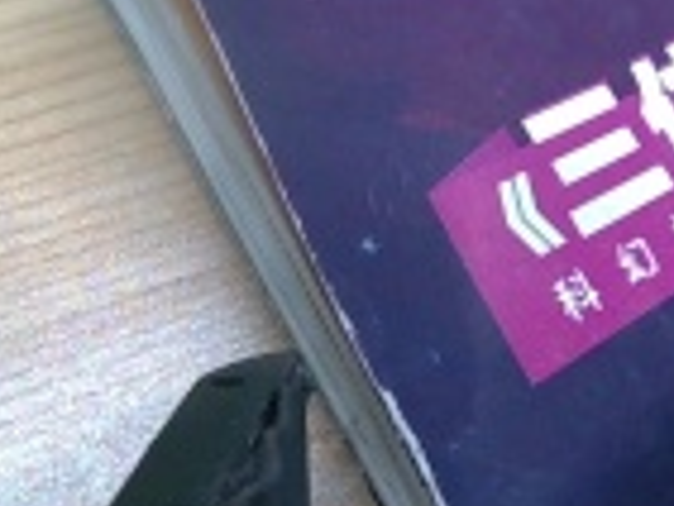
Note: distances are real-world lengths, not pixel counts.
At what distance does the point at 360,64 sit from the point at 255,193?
18 mm

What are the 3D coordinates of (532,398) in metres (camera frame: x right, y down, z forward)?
(0.019, 0.014, 0.096)

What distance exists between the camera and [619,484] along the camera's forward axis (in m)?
0.093

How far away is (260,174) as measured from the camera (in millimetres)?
104

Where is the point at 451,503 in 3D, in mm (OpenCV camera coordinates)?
(10, 23, 91)

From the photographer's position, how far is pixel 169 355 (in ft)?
0.388

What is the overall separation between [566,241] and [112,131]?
0.193 feet

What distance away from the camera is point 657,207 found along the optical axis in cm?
11.3

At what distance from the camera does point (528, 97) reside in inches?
4.62

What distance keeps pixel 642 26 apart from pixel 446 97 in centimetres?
3.3

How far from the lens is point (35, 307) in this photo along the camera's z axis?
0.120 meters

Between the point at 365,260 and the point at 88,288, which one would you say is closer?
the point at 365,260

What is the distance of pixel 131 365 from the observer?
11.7cm

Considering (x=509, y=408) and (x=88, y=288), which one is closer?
(x=509, y=408)

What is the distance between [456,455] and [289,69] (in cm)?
4.3

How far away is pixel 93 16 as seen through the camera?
142mm

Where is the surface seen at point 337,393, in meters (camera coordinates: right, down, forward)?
(0.000, 0.014, 0.101)

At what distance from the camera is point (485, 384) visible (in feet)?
0.314
